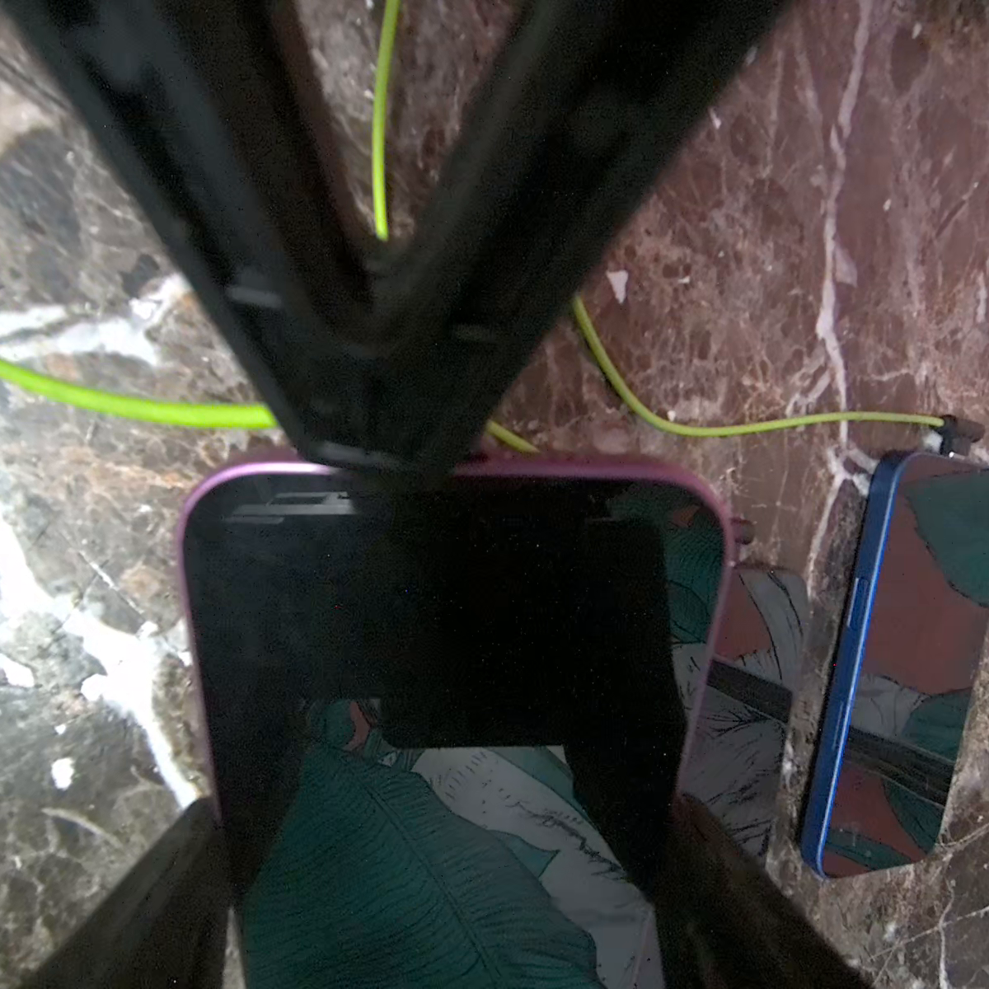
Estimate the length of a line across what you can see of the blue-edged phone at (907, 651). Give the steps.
True size ≈ 15.0 cm
Opposite edges: (859, 874), (951, 452)
Apparent size = √((951 - 859)² + (874 - 452)²) = 432 px
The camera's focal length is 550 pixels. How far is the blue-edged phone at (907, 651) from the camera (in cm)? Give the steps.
Depth = focal length · true size / apparent size = 550 · 15.0 / 432 = 19.1 cm
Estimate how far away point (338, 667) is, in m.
0.077
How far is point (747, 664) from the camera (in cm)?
18.0
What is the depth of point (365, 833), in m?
0.086
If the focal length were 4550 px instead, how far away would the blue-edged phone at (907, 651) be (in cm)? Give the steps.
Depth = focal length · true size / apparent size = 4550 · 15.0 / 432 = 158.0 cm
